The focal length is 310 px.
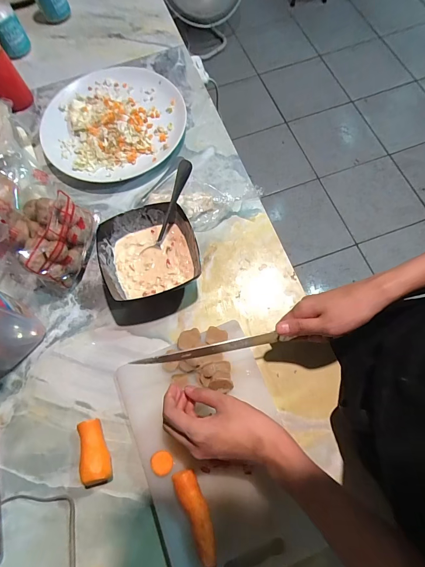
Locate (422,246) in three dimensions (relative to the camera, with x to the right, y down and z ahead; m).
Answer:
(1.002, -0.174, 1.473)

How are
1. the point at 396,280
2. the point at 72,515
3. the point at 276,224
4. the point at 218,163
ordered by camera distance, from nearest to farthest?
the point at 396,280, the point at 72,515, the point at 218,163, the point at 276,224

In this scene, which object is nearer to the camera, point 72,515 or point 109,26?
point 72,515

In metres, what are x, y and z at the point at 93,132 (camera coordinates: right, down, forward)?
(-0.218, -0.277, 0.567)

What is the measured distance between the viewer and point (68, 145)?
0.573 metres

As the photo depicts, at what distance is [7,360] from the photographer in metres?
0.449

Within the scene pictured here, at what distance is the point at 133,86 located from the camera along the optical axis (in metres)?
0.611

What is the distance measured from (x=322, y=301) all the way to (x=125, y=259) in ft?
0.962

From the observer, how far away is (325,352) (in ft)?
1.451

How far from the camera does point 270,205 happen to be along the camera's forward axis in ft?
5.293

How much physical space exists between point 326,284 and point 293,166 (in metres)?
0.681

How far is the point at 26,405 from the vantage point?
441 mm

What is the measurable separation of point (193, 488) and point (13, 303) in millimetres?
340

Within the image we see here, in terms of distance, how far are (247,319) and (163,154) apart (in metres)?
0.330

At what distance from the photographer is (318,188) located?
1583 mm

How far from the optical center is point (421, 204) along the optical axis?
4.976ft

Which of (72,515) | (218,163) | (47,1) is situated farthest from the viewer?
(47,1)

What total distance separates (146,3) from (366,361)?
2.930ft

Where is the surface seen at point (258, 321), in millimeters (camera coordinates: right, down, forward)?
(70, 58, 469)

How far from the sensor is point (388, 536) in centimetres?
28.2

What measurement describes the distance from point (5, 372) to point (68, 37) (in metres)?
0.711

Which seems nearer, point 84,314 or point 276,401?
point 276,401
